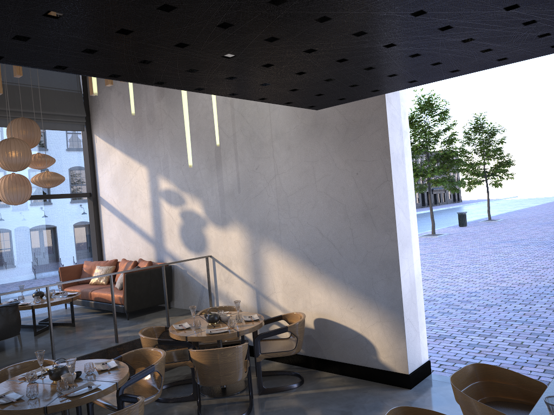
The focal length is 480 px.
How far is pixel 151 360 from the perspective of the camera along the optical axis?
4693mm

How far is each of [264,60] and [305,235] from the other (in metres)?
5.15

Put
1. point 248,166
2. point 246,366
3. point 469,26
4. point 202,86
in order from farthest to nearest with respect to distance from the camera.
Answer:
point 248,166, point 246,366, point 202,86, point 469,26

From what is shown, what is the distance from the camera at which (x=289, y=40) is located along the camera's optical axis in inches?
26.8

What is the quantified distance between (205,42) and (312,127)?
5.11 metres

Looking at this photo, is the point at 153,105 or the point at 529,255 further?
the point at 529,255

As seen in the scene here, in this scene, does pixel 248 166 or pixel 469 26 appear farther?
pixel 248 166

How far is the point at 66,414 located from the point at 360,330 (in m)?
3.07

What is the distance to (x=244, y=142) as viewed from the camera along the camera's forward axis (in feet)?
21.1

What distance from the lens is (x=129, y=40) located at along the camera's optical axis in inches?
24.6

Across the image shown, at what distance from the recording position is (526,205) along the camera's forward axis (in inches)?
1777

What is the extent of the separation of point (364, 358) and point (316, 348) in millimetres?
676

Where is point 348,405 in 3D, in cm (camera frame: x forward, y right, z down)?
(479, 71, 198)

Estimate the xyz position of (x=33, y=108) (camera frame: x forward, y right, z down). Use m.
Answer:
(8.28, -4.20, -1.70)

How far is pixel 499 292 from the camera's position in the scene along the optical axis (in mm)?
9422

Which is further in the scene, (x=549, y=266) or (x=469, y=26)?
(x=549, y=266)

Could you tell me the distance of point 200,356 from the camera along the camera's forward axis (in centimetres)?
453

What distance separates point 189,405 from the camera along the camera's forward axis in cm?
514

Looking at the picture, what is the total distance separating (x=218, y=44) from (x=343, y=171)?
485 centimetres

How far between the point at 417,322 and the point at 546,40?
16.0ft

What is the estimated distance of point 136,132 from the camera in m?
8.11

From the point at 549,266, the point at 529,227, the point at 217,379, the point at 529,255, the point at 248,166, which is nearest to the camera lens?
the point at 217,379

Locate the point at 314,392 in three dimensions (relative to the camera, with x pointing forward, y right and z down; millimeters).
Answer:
(5178, 406, 2000)
